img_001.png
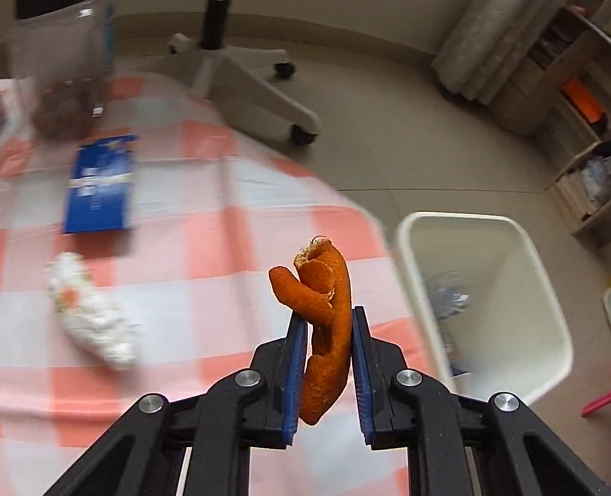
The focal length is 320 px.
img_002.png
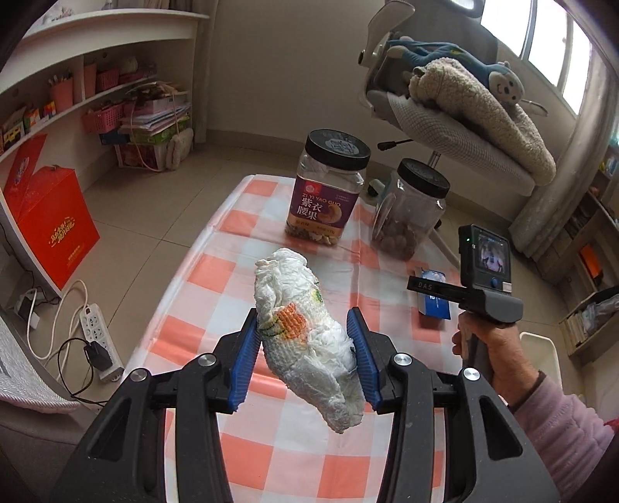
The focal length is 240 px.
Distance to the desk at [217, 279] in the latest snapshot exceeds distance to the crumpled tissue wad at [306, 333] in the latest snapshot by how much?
About 219 millimeters
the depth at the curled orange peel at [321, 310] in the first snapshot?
About 98 millimeters
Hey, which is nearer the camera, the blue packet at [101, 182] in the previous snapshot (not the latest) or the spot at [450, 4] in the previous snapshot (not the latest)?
The blue packet at [101, 182] in the previous snapshot (not the latest)
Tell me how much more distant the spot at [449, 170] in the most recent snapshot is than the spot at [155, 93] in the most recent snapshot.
About 419 millimeters
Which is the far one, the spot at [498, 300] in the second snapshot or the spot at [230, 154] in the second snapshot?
The spot at [230, 154] in the second snapshot
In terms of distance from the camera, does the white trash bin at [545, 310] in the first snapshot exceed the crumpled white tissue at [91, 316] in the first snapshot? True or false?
True
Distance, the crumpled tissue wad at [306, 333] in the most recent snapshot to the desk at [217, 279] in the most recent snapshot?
About 251 millimeters
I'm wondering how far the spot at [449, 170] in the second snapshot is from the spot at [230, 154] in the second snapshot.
About 1191 millimeters
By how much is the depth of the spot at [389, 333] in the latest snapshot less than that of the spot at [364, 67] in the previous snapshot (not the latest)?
749 millimeters
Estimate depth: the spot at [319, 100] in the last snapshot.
About 955 millimeters
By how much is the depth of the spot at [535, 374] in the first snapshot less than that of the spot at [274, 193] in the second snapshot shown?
168 millimeters
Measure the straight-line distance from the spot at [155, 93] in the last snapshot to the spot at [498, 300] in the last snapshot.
About 1201 millimeters
